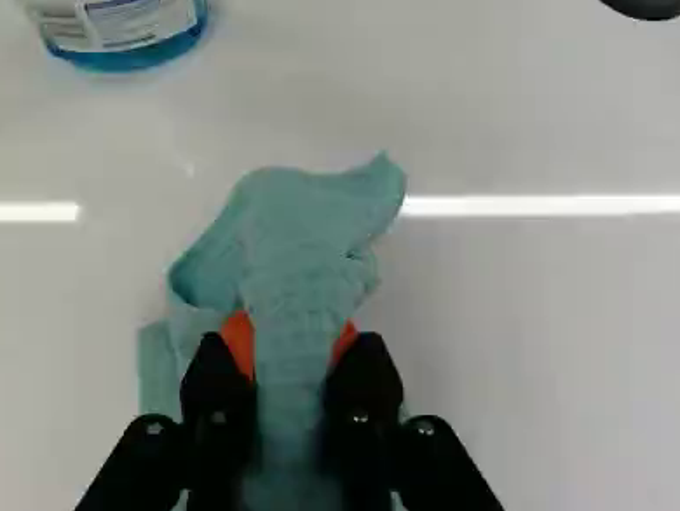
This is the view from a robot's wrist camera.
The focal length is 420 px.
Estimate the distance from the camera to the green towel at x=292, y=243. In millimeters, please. 137 mm, roughly.
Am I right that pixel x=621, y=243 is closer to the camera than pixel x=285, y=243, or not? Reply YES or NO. NO
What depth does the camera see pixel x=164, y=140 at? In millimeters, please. 261 mm.
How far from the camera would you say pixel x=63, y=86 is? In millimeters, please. That's 262 mm.
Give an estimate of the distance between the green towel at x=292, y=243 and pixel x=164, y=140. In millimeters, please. 174 mm
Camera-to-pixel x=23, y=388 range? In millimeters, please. I'd estimate 209 mm.
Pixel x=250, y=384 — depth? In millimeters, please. About 116 mm from the camera.
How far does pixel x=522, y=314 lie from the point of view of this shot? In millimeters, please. 260 mm.
